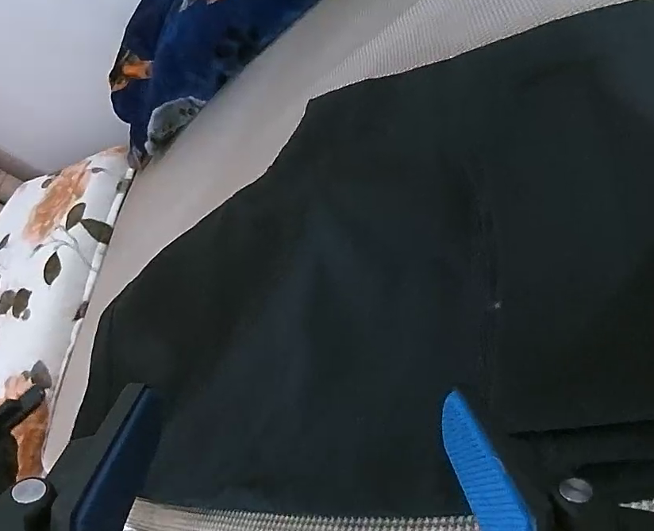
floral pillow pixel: (24, 296)
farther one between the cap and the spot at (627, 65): not in the image
